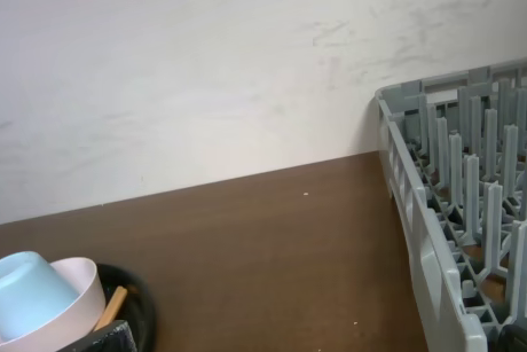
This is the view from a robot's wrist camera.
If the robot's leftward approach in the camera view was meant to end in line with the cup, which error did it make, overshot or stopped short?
Stopped short
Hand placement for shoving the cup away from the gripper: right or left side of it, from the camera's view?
Right
